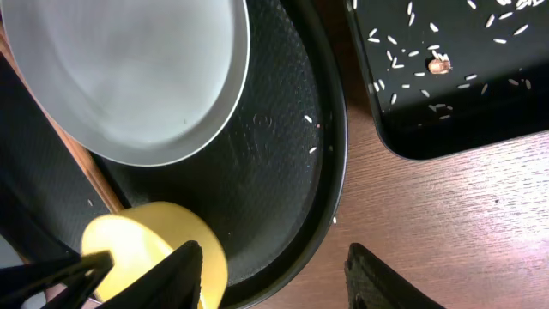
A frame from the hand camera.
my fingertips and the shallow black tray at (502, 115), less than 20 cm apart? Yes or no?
yes
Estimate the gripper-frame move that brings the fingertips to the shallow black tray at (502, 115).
14.2 cm right, 2.2 cm up, 9.4 cm forward
